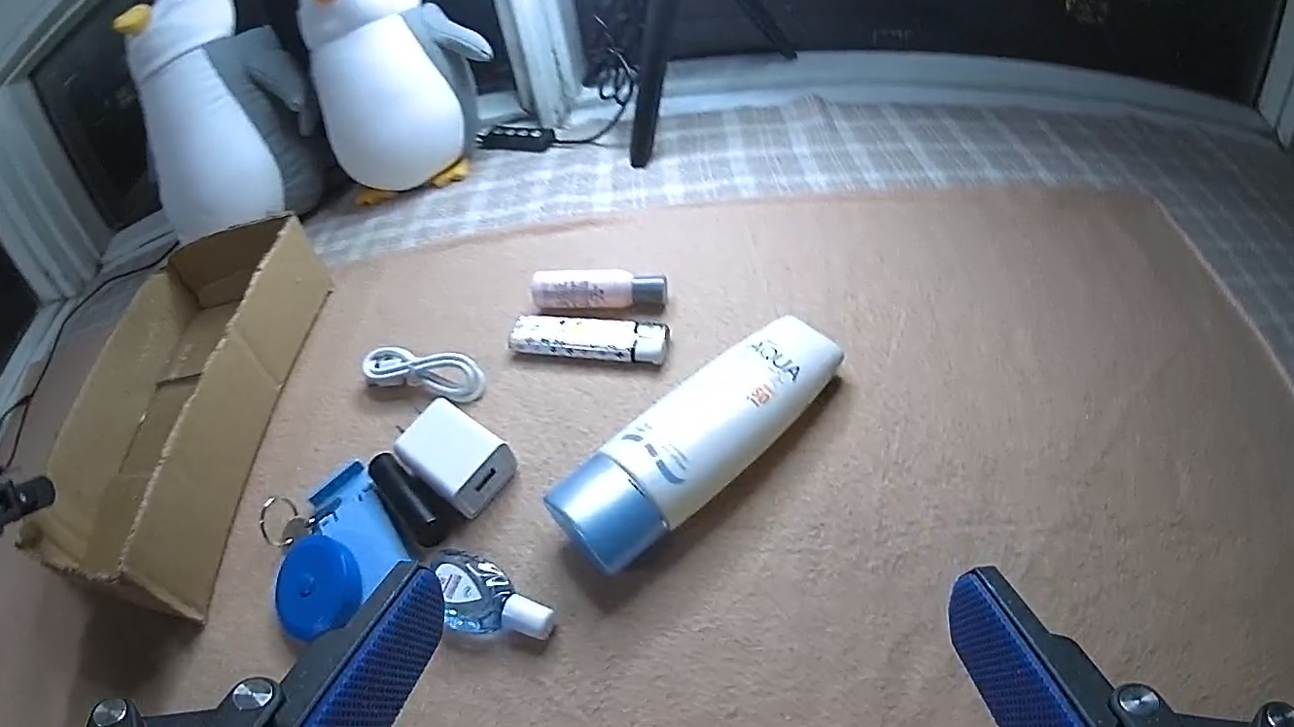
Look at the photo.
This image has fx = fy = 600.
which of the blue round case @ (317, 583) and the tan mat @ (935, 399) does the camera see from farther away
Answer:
My answer is the tan mat.
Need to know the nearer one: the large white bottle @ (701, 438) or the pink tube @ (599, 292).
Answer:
The large white bottle is nearer.
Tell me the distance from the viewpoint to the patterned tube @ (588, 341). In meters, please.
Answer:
It's roughly 0.292 m from the lens.
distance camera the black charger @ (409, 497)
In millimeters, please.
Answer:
I'd say 241 mm.
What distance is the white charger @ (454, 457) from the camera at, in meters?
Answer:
About 0.241 m from the camera.
